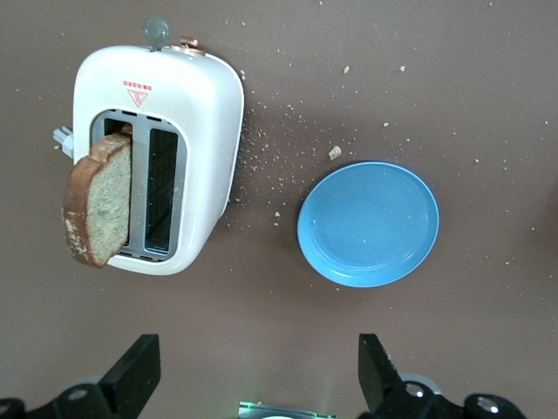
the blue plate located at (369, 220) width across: 19.7 centimetres
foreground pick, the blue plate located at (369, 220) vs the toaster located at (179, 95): The toaster
